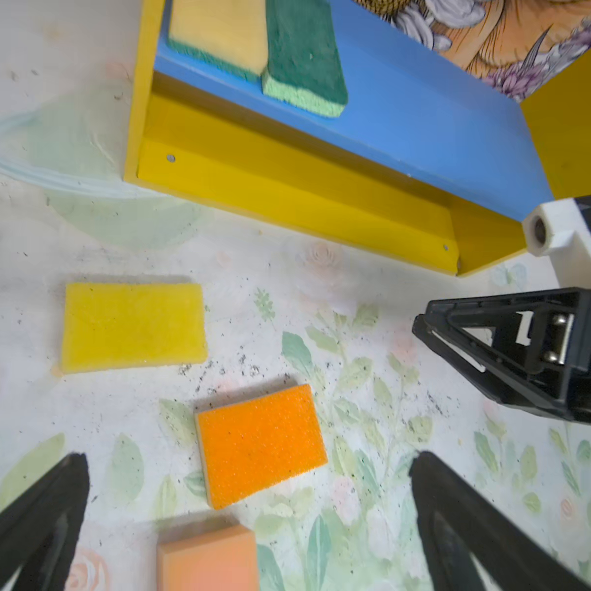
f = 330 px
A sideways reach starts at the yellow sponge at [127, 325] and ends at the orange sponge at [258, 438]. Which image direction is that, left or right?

Right.

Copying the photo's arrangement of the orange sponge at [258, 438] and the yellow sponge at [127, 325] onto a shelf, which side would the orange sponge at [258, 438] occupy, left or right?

Right.

